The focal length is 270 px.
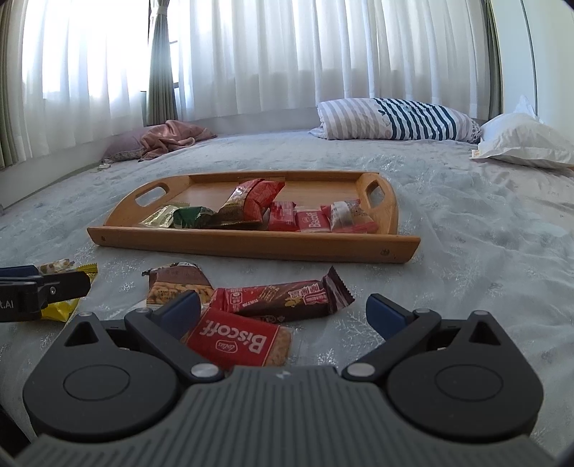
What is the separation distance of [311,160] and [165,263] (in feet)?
1.66

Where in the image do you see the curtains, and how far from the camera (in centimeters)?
(322,53), 140.4 centimeters

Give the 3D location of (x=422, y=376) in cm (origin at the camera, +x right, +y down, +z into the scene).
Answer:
(3.2, 3.5, 5.0)

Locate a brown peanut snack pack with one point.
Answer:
[177,286]

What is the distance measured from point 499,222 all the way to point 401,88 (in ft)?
5.02

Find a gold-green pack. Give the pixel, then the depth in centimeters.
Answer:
(160, 216), 30.9 centimeters

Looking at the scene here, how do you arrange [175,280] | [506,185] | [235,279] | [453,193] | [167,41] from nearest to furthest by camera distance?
[175,280] → [235,279] → [453,193] → [506,185] → [167,41]

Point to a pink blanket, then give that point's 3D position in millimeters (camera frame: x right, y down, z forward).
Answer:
[171,138], at (-536, -427, 1142)

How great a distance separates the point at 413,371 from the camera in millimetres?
52

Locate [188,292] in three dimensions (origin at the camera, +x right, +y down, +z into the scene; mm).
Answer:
(-47, 32, 124)

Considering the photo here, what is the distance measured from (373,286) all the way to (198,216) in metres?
0.19

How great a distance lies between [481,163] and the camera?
0.67m

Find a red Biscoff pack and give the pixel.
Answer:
(238, 338)

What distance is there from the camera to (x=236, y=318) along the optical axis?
14.5 cm

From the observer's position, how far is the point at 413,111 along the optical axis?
1.18m

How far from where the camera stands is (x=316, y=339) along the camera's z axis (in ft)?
0.49

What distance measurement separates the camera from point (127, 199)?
33.9cm

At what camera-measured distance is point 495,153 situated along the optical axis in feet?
2.19

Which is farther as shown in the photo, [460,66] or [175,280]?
[460,66]

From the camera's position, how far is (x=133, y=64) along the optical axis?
1.26m

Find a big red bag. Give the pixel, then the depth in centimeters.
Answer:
(253, 202), 27.9 centimeters

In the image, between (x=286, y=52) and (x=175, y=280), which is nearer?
(x=175, y=280)

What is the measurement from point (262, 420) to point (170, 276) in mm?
168
